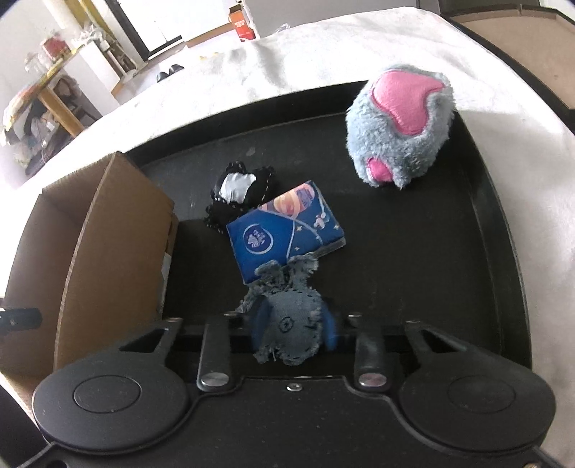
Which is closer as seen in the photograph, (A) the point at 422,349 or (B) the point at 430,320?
(A) the point at 422,349

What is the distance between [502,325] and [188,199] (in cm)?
26.3

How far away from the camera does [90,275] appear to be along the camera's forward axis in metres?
0.120

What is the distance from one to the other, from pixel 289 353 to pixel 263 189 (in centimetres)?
12.2

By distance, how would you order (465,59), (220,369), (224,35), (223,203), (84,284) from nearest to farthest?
(220,369), (84,284), (223,203), (465,59), (224,35)

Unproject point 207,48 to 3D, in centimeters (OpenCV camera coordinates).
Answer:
(-71.3, -156.9, 172.2)

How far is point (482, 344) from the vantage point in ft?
0.385

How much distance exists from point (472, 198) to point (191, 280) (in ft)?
0.704

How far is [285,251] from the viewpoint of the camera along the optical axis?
16.1cm

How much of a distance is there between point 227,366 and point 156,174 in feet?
0.899

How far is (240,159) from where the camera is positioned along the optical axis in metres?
0.237

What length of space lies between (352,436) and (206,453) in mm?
27

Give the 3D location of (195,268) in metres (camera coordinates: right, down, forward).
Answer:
(-0.075, 0.023, 0.194)

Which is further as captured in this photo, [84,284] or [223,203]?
[223,203]

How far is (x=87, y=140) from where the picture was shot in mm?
472

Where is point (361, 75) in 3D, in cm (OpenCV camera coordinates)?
(7.9, -19.0, 26.5)

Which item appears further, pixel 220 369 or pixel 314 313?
pixel 314 313

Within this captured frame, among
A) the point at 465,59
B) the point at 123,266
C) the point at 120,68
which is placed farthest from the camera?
the point at 120,68

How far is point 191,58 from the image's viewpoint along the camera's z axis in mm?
1702

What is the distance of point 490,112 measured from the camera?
189mm

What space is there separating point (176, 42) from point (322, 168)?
3128 millimetres

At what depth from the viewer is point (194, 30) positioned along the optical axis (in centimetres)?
178.5

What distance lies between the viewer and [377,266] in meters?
0.158
